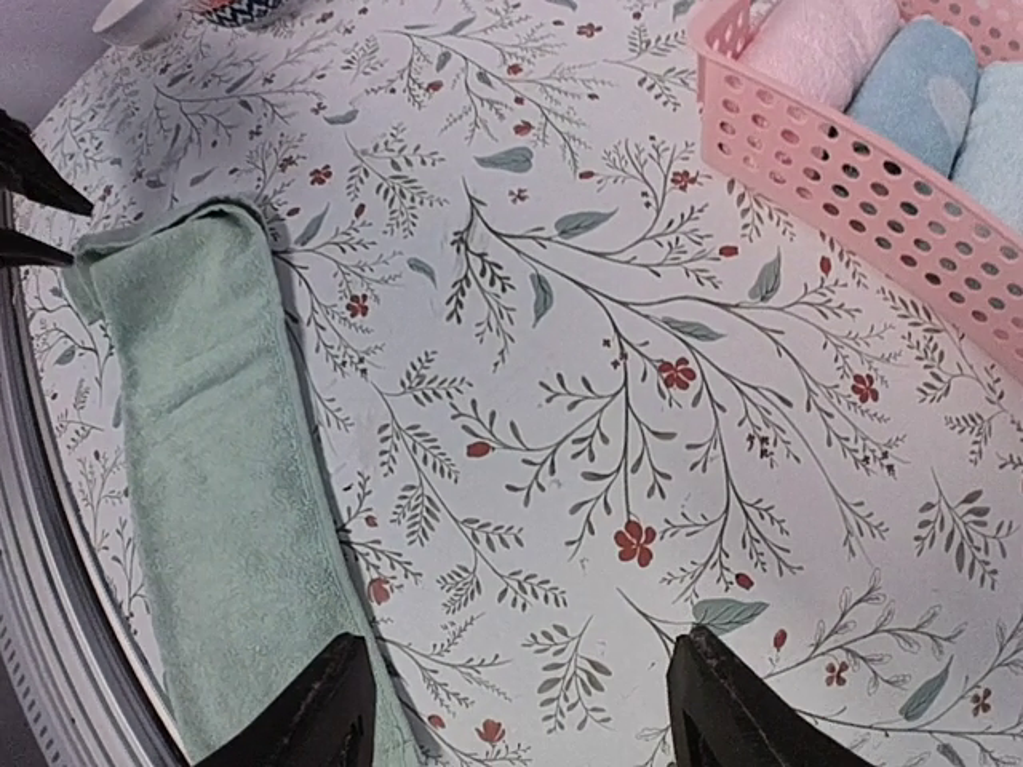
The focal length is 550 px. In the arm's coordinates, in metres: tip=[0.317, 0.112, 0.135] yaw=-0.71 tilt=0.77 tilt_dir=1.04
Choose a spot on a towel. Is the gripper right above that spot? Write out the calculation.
Towel: at (246, 576)
Spot straight below the gripper: (574, 600)
Error right in the image: about -0.164 m
Error up in the image: about 0.005 m
Image right, in the arm's axes = (cos(yaw), sin(yaw)) = (cos(-0.71), sin(-0.71)) = (0.758, -0.652)
Image up, in the arm's axes = (-sin(yaw), cos(yaw)) = (0.652, 0.758)
Move = error right * image right + error up * image up = -0.164 * (0.758, -0.652) + 0.005 * (0.652, 0.758) = (-0.121, 0.111) m
Target = tip + move = (0.317, 0.112) + (-0.121, 0.111) = (0.196, 0.223) m
Length of the move = sqrt((-0.121)^2 + 0.111^2) = 0.164 m
Lined up (within 0.02 m)? 0.164 >= 0.02, so no
